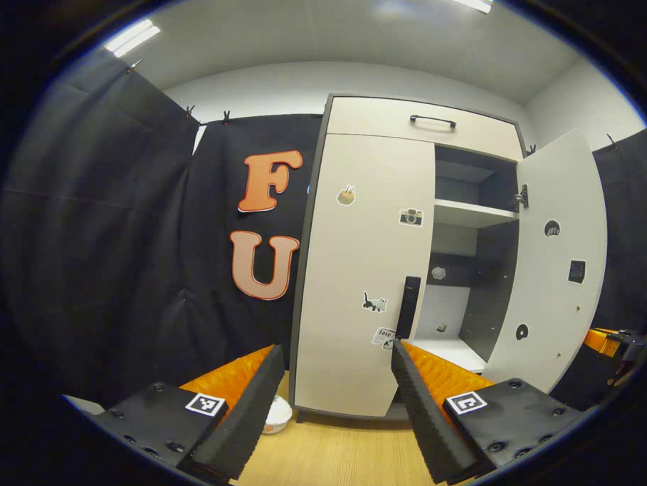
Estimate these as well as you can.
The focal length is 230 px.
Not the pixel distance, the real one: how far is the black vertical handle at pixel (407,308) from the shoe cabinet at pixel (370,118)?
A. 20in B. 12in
A

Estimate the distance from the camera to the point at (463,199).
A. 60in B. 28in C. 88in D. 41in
B

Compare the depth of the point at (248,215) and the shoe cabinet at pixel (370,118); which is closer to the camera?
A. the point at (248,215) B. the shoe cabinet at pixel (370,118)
B

